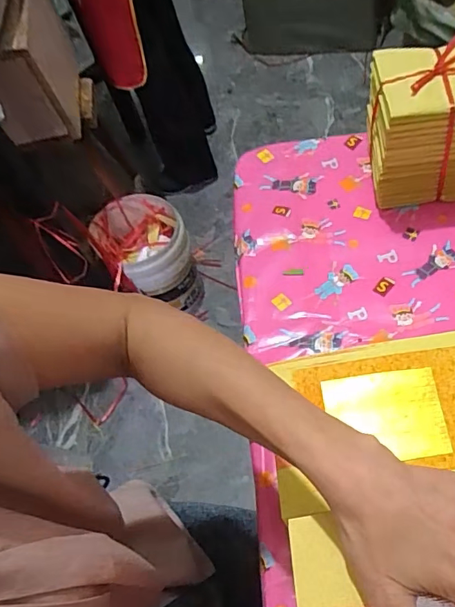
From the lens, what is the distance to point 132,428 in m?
1.38

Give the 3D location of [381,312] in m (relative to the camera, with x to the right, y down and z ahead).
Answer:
(0.189, 0.017, 0.535)

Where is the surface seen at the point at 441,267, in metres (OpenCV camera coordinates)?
(0.270, -0.040, 0.553)

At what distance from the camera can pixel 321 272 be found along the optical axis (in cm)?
58.5

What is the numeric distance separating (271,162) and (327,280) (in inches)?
8.51

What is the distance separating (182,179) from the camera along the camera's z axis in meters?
1.81

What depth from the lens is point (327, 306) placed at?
559 mm

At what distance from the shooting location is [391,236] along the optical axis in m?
0.59

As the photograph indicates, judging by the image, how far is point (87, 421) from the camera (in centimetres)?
140.4

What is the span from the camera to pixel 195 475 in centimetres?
123.2

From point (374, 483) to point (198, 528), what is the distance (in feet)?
1.34

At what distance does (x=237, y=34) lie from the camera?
7.347 ft

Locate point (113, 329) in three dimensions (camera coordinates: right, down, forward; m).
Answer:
(-0.072, 0.026, 0.359)

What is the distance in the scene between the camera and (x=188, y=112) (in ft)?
6.01

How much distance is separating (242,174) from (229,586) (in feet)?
1.84

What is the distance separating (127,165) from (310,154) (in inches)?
42.18
